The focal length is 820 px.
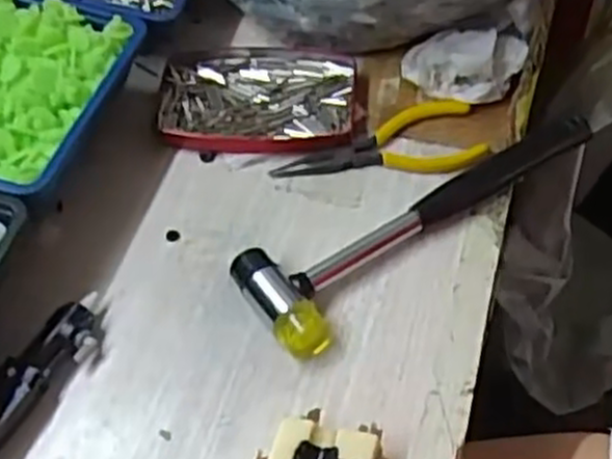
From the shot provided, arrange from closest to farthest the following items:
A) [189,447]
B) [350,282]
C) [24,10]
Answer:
[189,447] → [350,282] → [24,10]

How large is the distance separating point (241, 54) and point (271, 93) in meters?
0.04

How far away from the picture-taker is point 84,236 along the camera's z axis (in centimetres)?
48.8

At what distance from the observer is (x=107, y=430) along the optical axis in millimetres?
401

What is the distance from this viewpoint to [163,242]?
46.9 cm

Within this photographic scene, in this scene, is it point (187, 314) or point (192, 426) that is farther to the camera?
point (187, 314)

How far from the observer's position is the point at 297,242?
18.28 inches

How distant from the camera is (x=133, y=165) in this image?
0.50m

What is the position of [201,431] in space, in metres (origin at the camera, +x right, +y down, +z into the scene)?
(-0.049, 0.096, 0.397)

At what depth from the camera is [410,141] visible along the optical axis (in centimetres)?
50.1

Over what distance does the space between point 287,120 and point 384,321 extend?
0.16m

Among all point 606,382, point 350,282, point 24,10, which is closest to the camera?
point 350,282

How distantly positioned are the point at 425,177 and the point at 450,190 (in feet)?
0.08

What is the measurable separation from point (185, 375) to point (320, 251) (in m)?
0.10

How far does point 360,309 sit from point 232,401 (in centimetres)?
8.1

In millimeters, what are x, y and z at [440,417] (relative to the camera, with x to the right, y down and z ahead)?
(65, 92, 392)

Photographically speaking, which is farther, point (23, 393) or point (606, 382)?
point (606, 382)

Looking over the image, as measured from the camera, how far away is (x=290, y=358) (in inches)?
16.32

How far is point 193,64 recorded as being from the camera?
1.785ft

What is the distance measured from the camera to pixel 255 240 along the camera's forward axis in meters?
0.47

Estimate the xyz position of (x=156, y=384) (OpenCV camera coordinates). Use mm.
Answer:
(-73, 77, 415)

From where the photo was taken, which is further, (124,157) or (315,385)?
(124,157)

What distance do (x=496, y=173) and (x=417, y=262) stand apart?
78 millimetres
